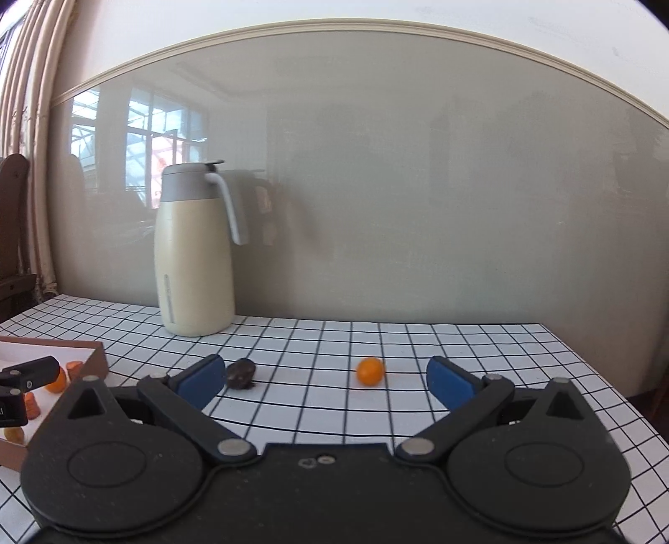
measured depth of the gridded bench @ 318,402 (inches): 12.9
pixel 101,153/the small orange fruit @ 370,371 farther from lens: pixel 101,153
more distant of the cream jug @ 195,260 / pixel 144,280: pixel 144,280
d(the gridded bench @ 318,402, the dark fruit @ 241,373) (inches): 3.7
